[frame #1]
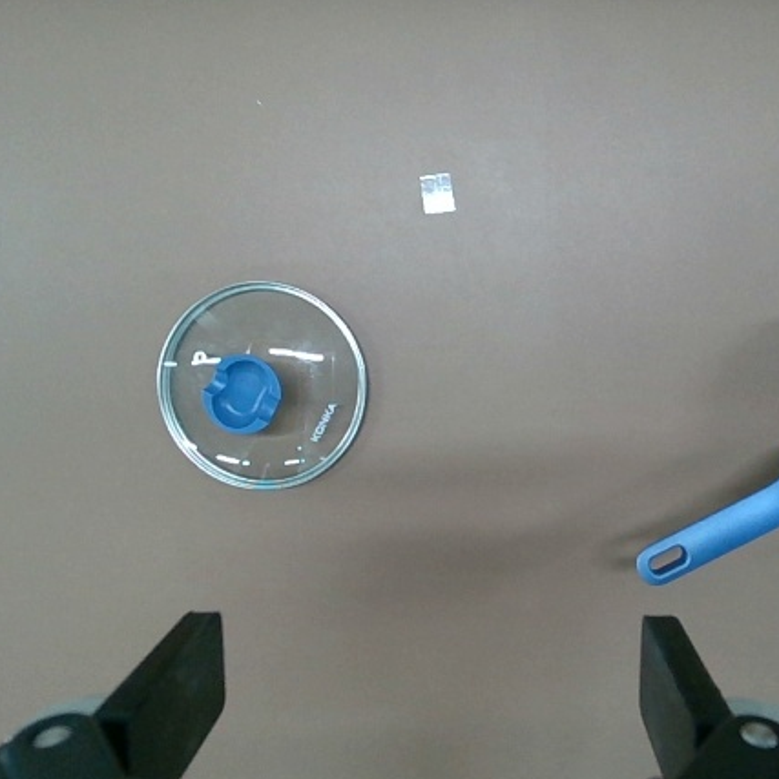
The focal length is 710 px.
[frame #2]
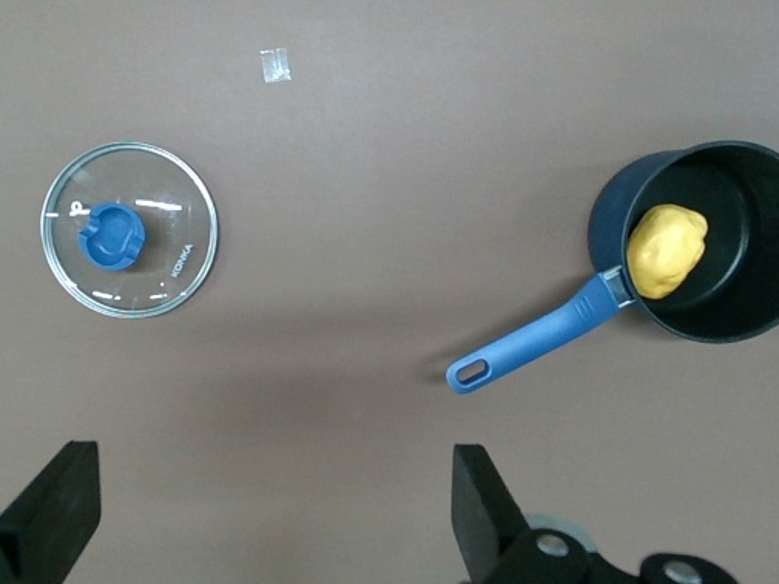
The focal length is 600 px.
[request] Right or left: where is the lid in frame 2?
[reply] Left.
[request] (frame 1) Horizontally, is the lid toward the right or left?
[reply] Left.
